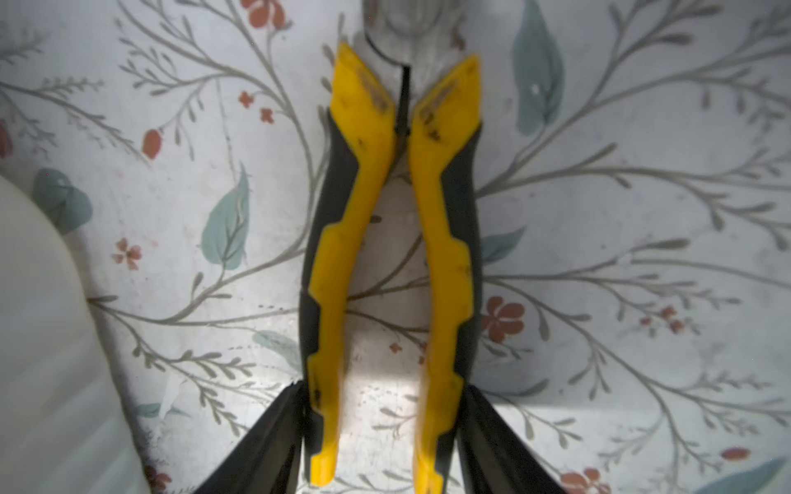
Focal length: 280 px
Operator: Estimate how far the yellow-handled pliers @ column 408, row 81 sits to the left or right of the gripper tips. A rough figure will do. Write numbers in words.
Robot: Six millimetres to the right.
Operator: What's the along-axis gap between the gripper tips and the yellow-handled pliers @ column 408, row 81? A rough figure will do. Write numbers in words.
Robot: Nineteen millimetres.
